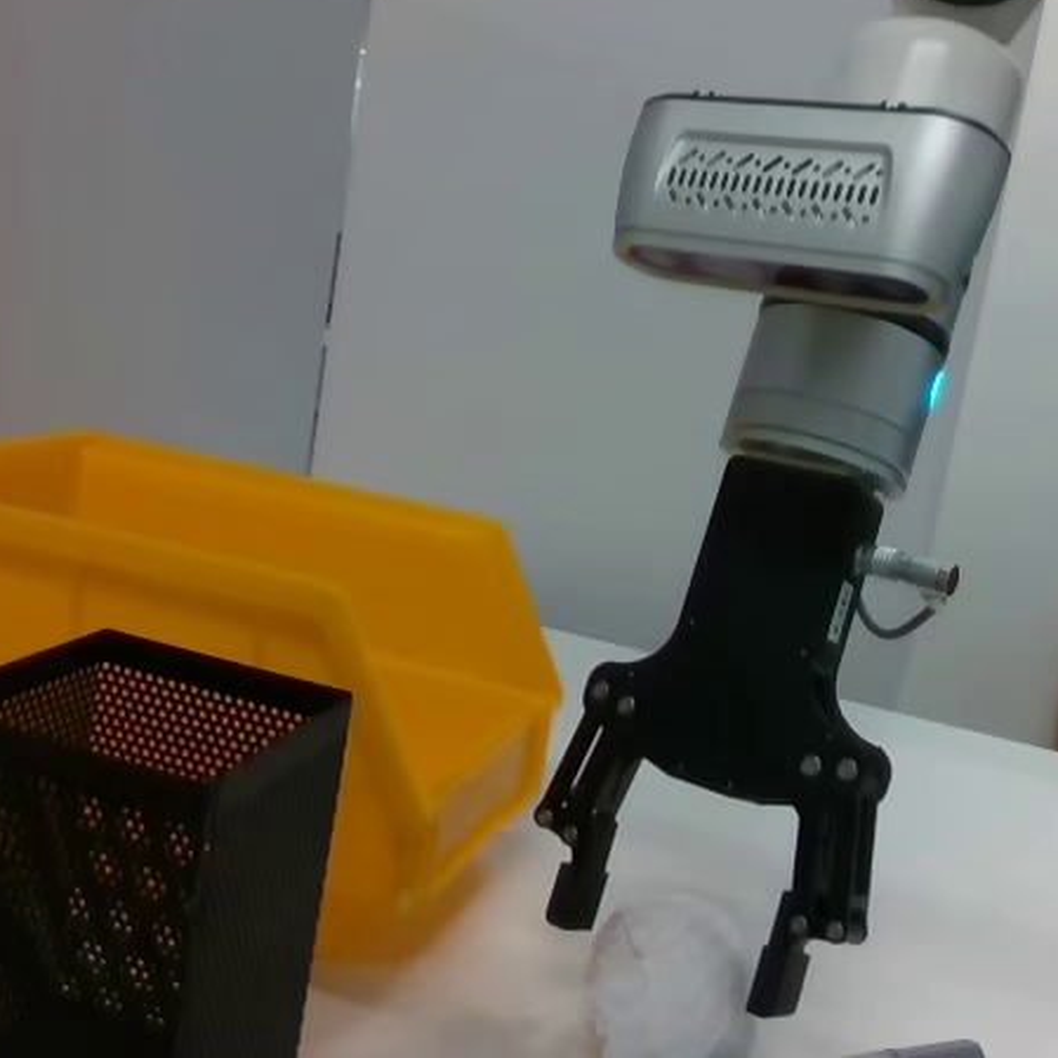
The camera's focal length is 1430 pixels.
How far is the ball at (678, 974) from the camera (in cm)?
39.5
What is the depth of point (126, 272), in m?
0.686
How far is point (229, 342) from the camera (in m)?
0.793
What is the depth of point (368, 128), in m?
0.883
